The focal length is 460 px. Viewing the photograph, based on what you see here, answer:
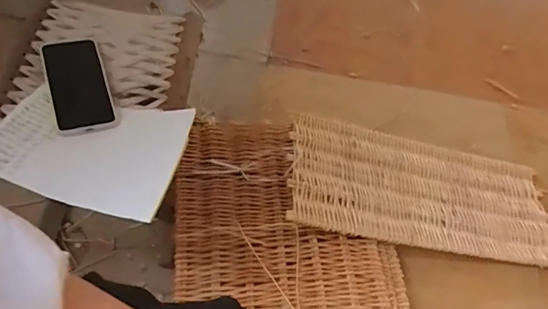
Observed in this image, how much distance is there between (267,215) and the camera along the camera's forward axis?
79.6 centimetres

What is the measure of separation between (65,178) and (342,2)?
2.547 ft

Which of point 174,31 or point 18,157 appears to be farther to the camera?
point 174,31

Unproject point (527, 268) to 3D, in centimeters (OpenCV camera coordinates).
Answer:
(46.9, 21.2, 85.4)

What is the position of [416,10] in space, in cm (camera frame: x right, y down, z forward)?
(35.3, -35.7, 115.9)

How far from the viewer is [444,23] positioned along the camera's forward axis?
46.25 inches

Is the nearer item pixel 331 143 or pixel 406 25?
pixel 331 143

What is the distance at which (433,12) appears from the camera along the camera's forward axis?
1178 mm

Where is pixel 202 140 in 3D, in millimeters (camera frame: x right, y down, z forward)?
(-135, -26, 873)

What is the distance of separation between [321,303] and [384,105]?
0.496 metres

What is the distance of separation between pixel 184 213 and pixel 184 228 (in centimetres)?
2.7

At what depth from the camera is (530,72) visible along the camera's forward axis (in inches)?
45.85

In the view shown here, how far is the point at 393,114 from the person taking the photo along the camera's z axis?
1.035m

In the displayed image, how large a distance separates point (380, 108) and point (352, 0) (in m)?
0.265

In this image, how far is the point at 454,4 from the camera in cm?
122.9

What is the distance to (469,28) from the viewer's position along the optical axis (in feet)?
3.923

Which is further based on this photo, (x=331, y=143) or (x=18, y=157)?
(x=331, y=143)

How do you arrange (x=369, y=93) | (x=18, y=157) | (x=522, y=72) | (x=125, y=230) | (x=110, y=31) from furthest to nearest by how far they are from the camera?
(x=522, y=72)
(x=369, y=93)
(x=125, y=230)
(x=110, y=31)
(x=18, y=157)

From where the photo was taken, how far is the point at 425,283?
2.711 ft

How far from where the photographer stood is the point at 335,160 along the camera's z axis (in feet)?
2.802

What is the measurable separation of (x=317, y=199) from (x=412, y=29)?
57.6cm

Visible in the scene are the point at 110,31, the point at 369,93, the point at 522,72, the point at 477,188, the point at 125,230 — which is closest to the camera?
the point at 110,31

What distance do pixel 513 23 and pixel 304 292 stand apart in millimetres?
945
